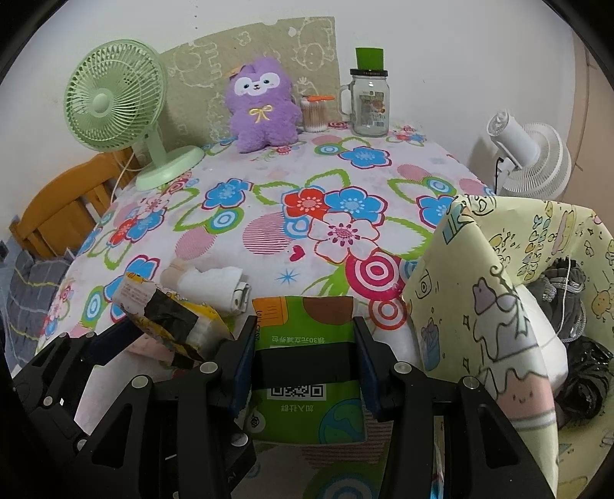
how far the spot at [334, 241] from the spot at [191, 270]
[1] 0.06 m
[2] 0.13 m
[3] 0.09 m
[2] 0.13 m
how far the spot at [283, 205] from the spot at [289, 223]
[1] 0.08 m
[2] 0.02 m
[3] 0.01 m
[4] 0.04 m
[4] 0.04 m
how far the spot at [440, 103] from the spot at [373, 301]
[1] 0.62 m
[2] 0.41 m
[1] 0.62 m
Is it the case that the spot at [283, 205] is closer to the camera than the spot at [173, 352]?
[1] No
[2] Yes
[1] No
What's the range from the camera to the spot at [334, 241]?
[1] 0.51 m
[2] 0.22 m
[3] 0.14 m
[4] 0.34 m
[2] 0.22 m
